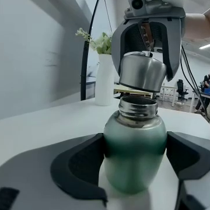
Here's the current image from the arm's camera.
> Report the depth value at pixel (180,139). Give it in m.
0.065
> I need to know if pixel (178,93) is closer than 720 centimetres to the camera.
Yes
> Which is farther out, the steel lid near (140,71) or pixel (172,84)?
pixel (172,84)
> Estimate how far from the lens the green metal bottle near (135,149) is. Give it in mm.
80
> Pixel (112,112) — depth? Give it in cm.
38.1
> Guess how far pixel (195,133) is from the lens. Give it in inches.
7.0
